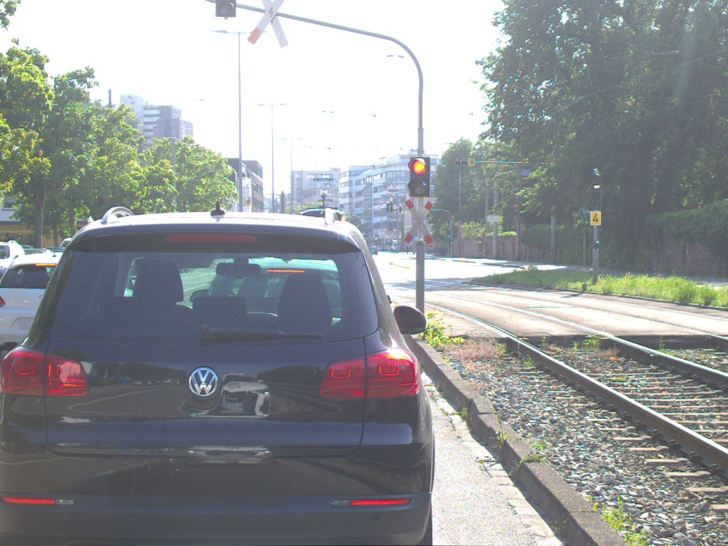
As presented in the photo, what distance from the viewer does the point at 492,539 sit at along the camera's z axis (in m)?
8.19

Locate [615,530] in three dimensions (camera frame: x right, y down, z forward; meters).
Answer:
(1.27, 1.29, 7.86)

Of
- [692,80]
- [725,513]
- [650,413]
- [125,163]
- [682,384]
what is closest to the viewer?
[725,513]

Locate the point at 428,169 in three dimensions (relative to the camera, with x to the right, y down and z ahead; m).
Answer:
(1.19, -1.91, 28.79)

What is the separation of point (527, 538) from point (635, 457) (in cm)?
315

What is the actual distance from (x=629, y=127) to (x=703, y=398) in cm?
5308

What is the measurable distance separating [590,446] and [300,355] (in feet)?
21.2

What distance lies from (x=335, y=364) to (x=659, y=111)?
6314 cm

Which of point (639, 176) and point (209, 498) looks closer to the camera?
point (209, 498)

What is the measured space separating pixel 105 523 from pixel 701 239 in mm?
56563

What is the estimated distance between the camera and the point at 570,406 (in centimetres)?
1473

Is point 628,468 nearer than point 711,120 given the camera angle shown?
Yes

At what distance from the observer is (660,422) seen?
508 inches

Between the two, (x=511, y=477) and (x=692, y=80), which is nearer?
(x=511, y=477)

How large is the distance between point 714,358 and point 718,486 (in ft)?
35.0

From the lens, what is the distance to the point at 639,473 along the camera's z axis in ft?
34.7

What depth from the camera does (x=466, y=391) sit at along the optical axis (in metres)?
15.7

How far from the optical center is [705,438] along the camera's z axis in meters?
12.3

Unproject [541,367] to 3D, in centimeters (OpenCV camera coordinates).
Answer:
(221, 117, 1943)

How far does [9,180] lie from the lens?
195 feet

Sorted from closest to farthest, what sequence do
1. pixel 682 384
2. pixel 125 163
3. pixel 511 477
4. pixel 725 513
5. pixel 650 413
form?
pixel 725 513 → pixel 511 477 → pixel 650 413 → pixel 682 384 → pixel 125 163

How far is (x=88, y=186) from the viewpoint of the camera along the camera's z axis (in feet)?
259

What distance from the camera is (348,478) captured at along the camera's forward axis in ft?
19.0
